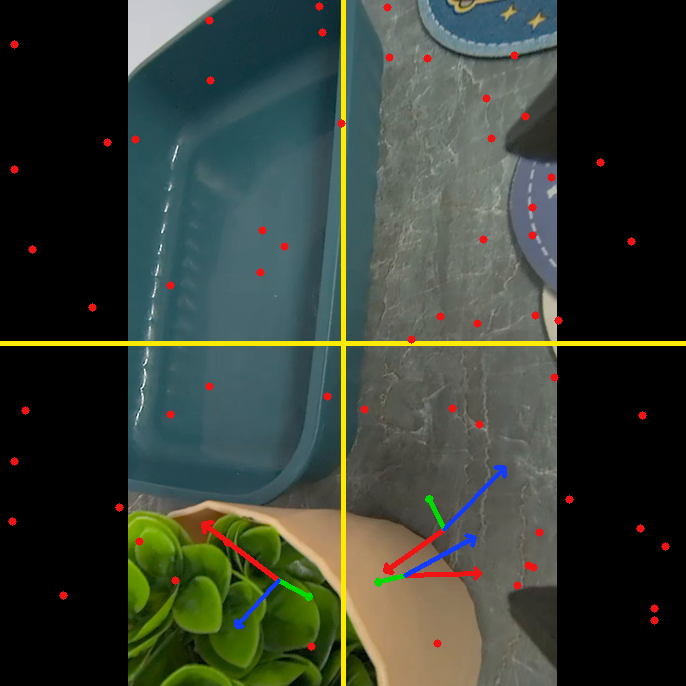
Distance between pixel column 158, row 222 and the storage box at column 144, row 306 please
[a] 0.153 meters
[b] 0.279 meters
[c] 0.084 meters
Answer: [c]
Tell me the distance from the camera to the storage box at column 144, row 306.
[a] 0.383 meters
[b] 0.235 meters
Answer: [a]
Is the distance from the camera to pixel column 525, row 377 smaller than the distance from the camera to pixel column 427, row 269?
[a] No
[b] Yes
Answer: [b]
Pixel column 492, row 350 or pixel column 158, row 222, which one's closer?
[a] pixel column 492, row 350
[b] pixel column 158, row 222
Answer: [a]
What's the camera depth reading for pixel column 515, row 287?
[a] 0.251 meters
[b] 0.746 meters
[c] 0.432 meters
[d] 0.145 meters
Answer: [a]
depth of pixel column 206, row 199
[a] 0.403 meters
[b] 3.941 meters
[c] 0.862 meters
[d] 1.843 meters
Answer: [a]
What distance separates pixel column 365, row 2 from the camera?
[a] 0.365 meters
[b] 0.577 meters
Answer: [a]
